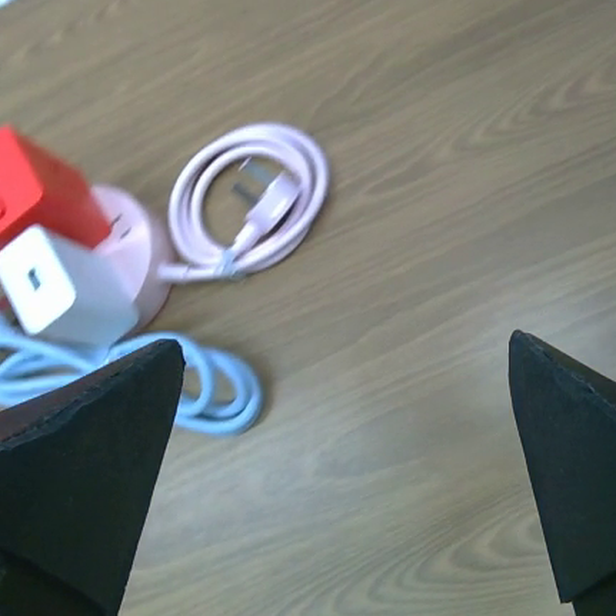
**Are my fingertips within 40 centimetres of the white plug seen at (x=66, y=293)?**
Yep

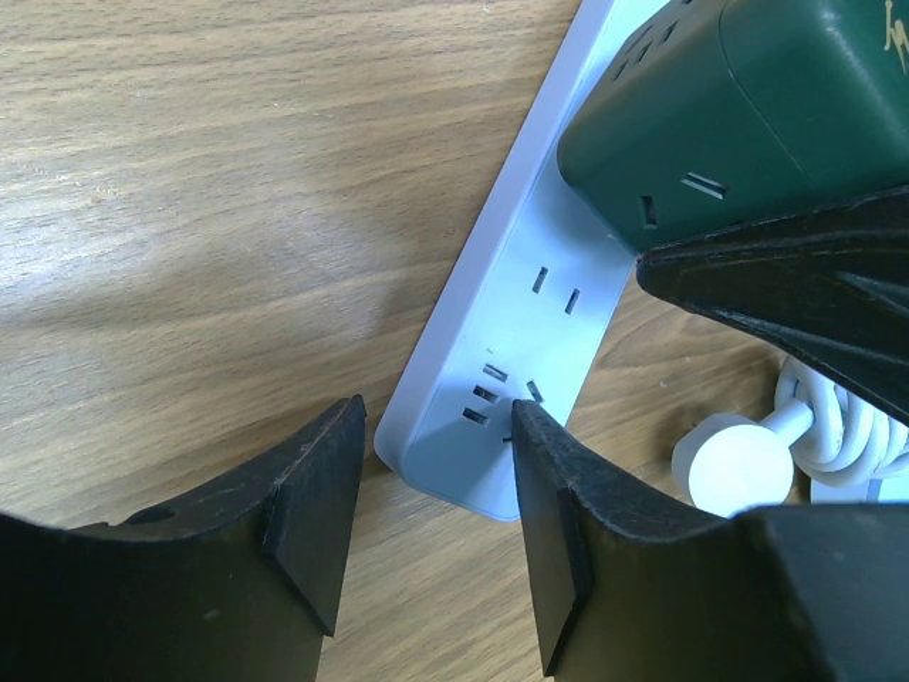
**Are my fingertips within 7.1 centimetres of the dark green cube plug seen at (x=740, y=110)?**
Nope

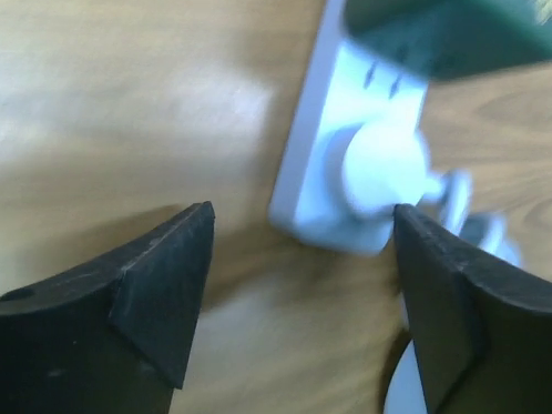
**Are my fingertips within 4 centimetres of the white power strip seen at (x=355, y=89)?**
Nope

